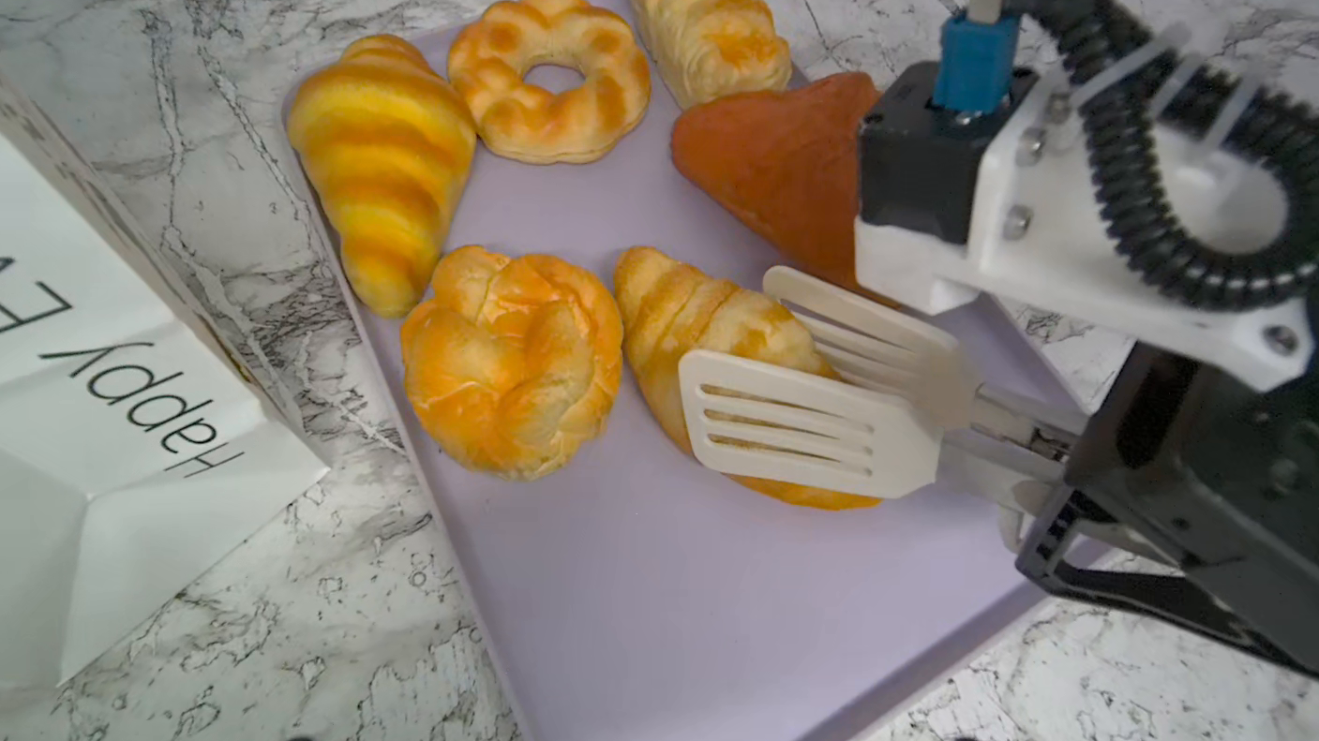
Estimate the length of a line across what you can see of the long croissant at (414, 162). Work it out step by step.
True size: about 7.5 cm
Edges: (322, 202), (475, 137)
Size in the image = sqrt((475 - 322)^2 + (202 - 137)^2) = 166 px
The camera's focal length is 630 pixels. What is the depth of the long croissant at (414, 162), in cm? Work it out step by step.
Depth = focal length * true size / size in the image = 630 * 7.5 / 166 = 28.5 cm
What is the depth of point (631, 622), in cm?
23.9
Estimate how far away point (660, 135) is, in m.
0.34
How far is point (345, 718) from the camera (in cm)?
22.3
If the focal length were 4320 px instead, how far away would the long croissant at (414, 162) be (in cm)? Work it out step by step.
Depth = focal length * true size / size in the image = 4320 * 7.5 / 166 = 195.2 cm
